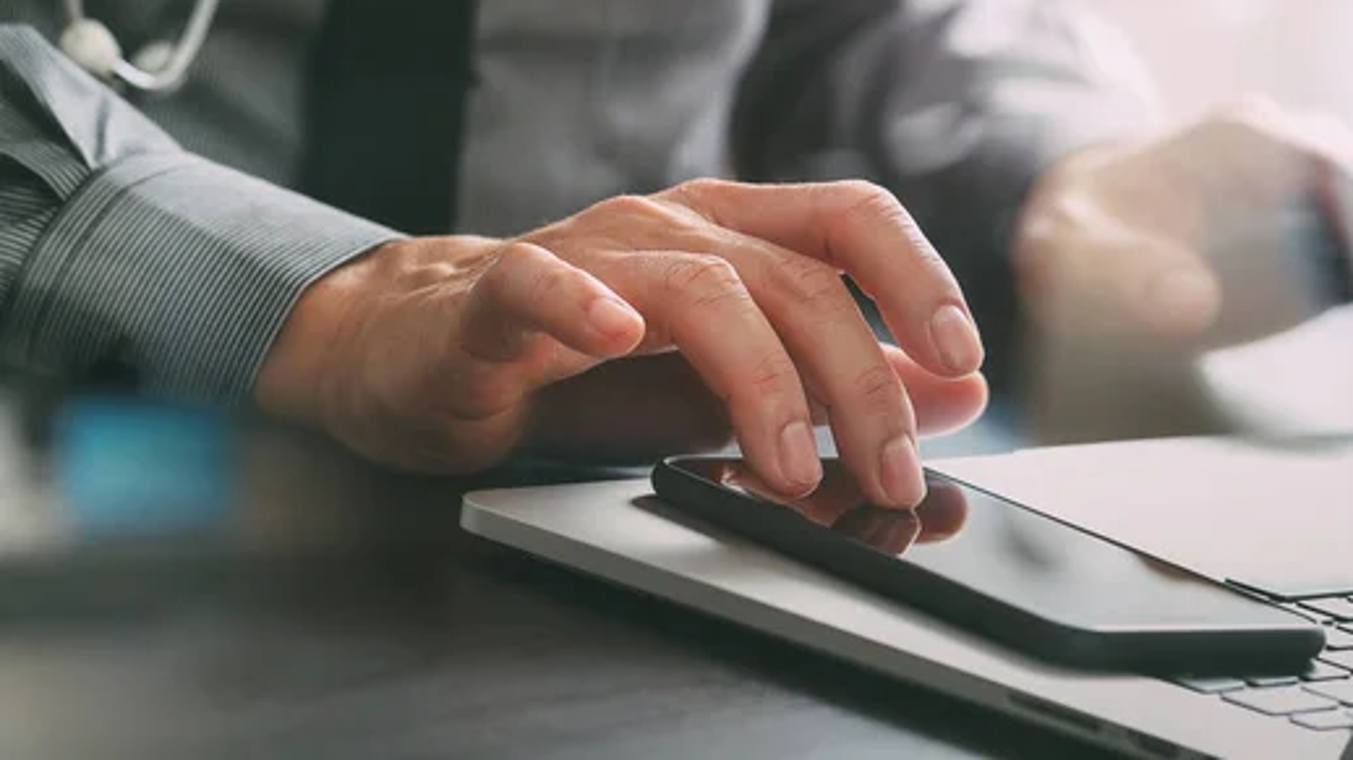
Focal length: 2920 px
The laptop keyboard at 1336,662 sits 0.593 metres from the camera.
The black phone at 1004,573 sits 0.595 metres from the camera.
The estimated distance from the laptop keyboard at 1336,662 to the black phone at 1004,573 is 0.070 metres.
